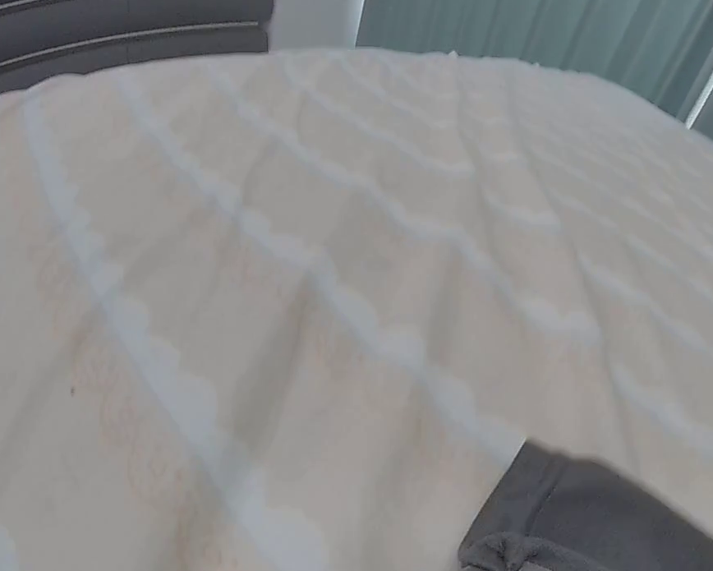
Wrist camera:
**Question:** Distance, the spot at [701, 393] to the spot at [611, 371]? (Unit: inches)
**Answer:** 2.2 in.

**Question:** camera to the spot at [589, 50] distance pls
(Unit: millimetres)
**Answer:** 1277 mm.

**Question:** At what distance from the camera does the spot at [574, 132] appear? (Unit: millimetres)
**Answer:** 464 mm.

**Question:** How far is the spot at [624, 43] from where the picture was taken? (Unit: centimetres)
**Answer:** 117.2 cm.

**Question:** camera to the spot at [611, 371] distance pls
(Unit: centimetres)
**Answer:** 16.6 cm.

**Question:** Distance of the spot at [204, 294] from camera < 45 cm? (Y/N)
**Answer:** Y.

